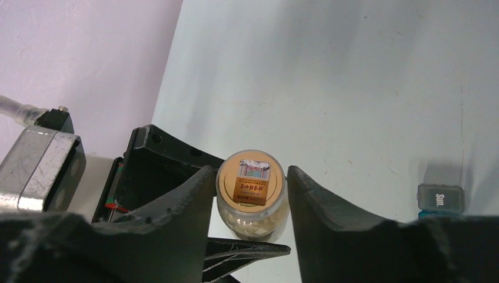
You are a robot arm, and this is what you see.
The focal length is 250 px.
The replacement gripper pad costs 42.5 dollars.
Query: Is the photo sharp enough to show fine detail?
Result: No, the photo is low in resolution and looks rather soft.
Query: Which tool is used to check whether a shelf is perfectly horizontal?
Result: A spirit level
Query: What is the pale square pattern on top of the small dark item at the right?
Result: A printed code, like a QR code
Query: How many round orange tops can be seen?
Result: There is one round orange top.
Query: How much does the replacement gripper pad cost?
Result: The replacement gripper pad costs 42.5 dollars.
